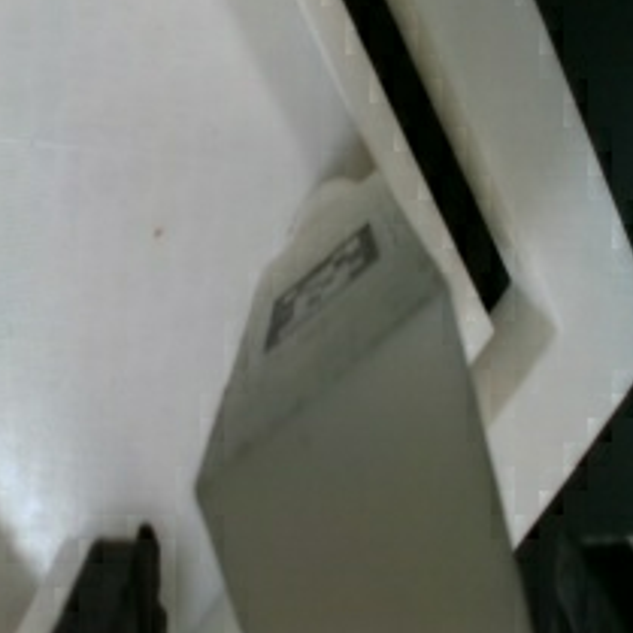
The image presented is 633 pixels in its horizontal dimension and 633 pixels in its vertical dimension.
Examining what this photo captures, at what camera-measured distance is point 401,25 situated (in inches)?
4.58

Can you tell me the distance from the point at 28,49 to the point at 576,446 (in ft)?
0.511

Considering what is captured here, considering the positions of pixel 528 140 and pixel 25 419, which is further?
pixel 25 419

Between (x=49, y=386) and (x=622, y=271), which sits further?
(x=49, y=386)

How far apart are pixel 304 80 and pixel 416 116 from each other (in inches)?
1.23

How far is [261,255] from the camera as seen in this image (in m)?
0.140

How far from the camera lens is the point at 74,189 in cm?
13.7

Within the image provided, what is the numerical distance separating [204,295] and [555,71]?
98 mm

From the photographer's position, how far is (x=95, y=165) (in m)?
0.136

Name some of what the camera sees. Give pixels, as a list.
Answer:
- leg [346, 437]

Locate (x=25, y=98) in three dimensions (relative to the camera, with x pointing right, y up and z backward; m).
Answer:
(-0.079, 0.034, -0.133)

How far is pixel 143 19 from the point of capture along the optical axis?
130 mm

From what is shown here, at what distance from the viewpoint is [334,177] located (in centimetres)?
13.6

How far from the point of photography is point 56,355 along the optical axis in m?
0.144

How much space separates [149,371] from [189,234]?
0.027 meters

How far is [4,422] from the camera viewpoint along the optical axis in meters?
0.146

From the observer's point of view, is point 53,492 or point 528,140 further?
point 53,492

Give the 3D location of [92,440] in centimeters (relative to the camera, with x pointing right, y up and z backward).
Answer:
(-6.8, -2.1, -14.8)
